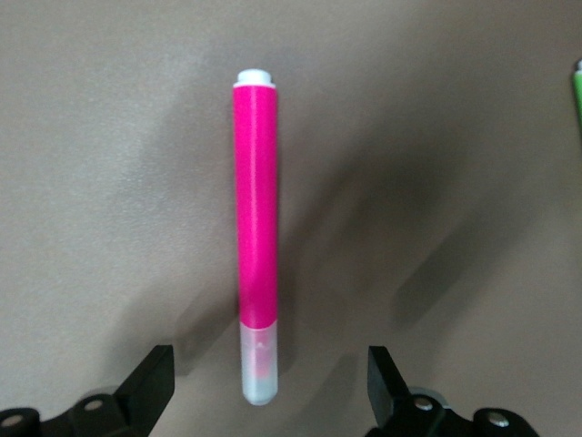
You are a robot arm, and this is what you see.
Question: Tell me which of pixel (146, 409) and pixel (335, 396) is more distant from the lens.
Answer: Pixel (335, 396).

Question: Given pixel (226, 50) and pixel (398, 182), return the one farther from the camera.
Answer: Pixel (398, 182).

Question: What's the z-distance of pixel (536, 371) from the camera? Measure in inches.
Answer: 7.2 in.

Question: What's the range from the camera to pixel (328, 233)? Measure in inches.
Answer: 6.0 in.

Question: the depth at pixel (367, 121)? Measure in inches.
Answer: 5.7 in.

